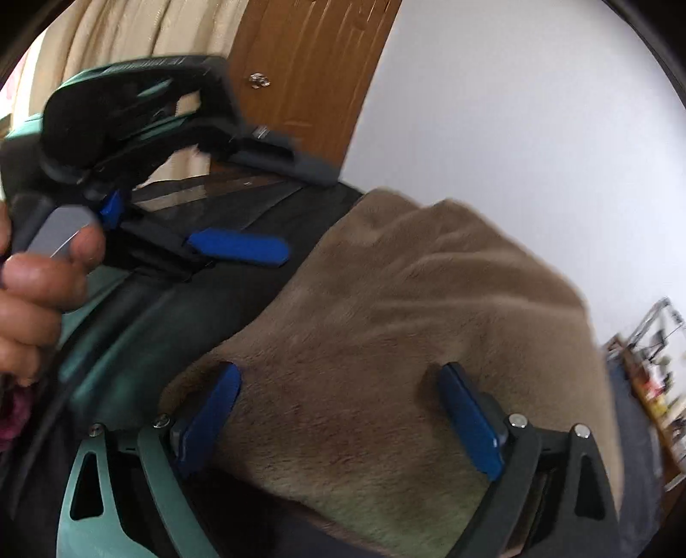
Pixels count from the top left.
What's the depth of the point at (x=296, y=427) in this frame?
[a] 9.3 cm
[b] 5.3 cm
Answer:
a
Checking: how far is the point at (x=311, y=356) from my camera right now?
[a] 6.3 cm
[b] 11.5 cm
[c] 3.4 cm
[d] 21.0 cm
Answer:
b
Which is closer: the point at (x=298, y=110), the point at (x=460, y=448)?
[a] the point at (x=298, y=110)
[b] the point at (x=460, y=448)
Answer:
b
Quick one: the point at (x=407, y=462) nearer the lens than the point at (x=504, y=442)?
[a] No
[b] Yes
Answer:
a
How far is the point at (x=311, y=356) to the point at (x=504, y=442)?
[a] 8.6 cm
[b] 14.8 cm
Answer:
a
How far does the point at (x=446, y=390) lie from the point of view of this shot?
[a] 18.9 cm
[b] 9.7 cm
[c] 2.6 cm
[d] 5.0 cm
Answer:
b
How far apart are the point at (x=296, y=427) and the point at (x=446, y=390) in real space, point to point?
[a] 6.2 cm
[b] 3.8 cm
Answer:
a
